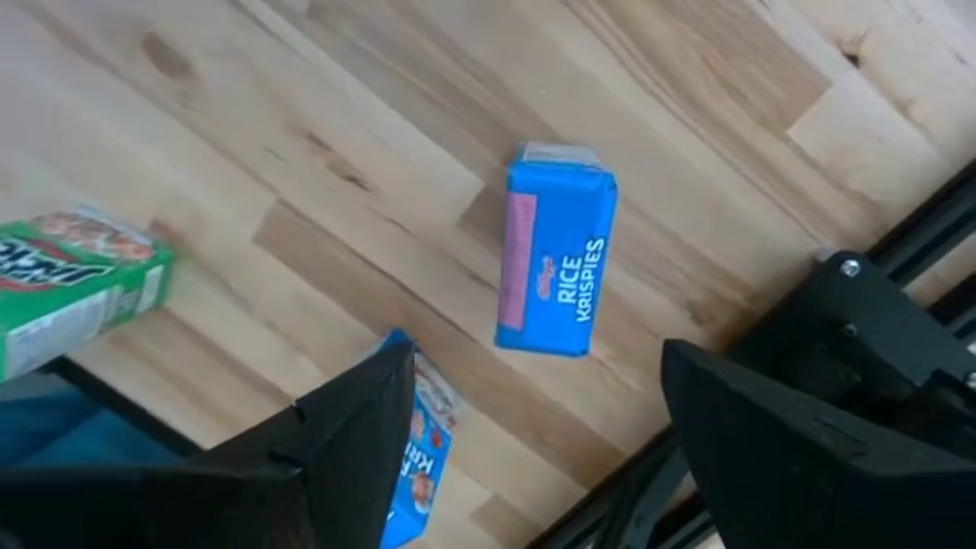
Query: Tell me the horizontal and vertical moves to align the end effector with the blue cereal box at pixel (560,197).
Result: In the plane at right angles to the fingers, the tool must move to align with the blue cereal box at pixel (560,197) by 13 millimeters right and 19 millimeters up.
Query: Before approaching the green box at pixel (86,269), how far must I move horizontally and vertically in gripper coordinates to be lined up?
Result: To line the gripper up with the green box at pixel (86,269) in its own frame, it should move 256 millimeters left and 43 millimeters down.
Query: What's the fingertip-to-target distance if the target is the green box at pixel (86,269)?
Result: The separation between the fingertips and the green box at pixel (86,269) measures 315 millimeters.
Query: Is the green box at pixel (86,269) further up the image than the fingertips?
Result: Yes.
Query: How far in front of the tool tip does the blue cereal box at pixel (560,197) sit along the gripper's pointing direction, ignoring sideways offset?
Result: Projected onto the approach axis, the distance from the fingertips to the blue cereal box at pixel (560,197) comes to 85 millimeters.
